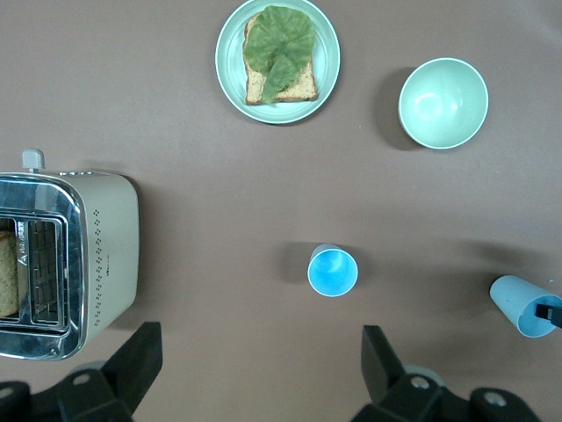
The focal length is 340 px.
Once the photo is flipped left to right, which side of the frame holds the toaster, right or left? Answer in JSON. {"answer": "right"}
Which side edge of the image does the cup manage to be nearer to than the toaster, right or left? Answer in JSON. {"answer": "right"}
Suppose the picture is rotated 180 degrees. Which side of the gripper would the cup then be on, left or right? Answer in JSON. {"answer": "left"}
